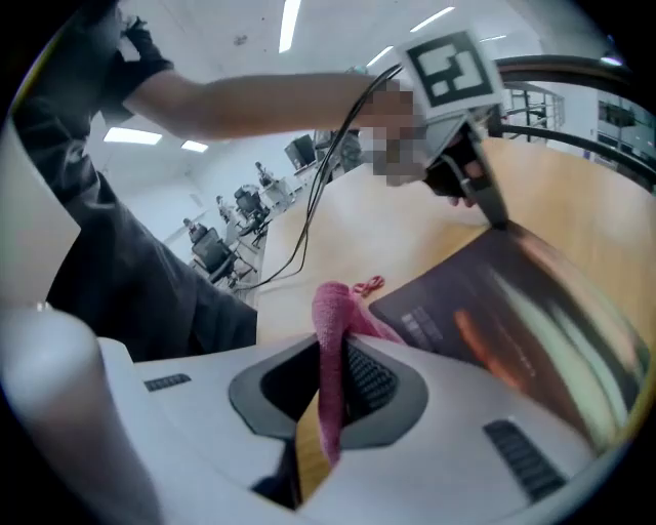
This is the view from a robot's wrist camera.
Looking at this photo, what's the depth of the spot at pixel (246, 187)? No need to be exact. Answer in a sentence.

The spot at pixel (246, 187) appears at a camera distance of 274 centimeters.

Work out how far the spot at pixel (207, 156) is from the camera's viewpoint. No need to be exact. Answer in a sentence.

From where the picture was taken, the spot at pixel (207, 156) is about 288 centimeters away.

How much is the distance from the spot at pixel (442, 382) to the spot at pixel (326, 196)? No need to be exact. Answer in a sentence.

The actual distance between the spot at pixel (442, 382) and the spot at pixel (326, 196) is close to 51 centimeters.

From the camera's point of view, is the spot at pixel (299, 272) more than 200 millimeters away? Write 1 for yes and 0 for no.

1

